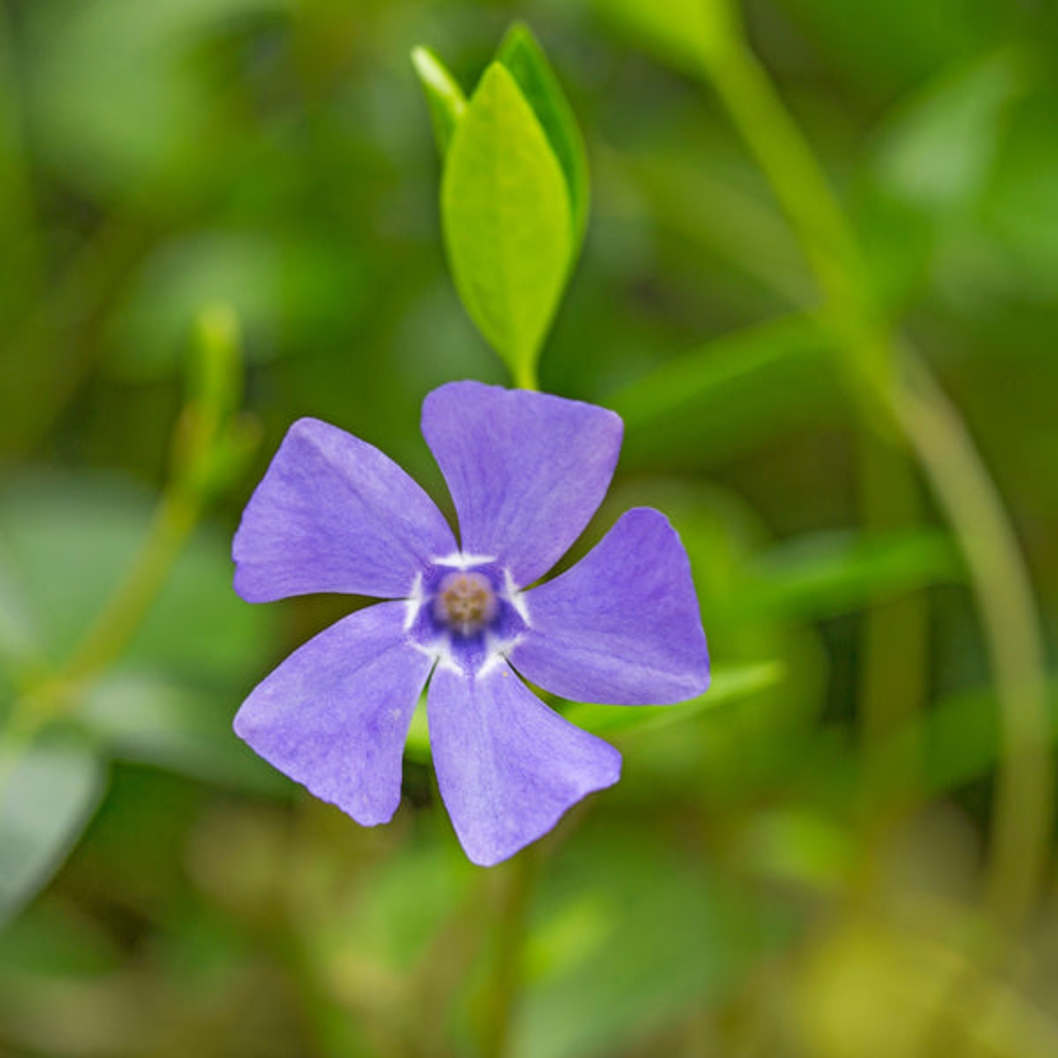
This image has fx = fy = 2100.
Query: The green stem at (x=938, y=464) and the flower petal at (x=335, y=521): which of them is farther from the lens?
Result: green stem
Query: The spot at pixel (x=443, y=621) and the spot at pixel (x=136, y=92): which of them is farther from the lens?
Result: spot at pixel (x=136, y=92)
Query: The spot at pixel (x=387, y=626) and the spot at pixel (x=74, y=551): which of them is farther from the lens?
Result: spot at pixel (x=74, y=551)
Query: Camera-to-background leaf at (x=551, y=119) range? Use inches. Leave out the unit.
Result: 5.5
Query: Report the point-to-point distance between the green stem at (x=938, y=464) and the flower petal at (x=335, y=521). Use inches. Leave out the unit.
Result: 3.0
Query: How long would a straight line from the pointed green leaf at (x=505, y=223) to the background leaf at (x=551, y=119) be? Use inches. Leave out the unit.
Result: 0.3
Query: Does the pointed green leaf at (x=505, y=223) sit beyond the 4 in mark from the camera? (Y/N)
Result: Y.
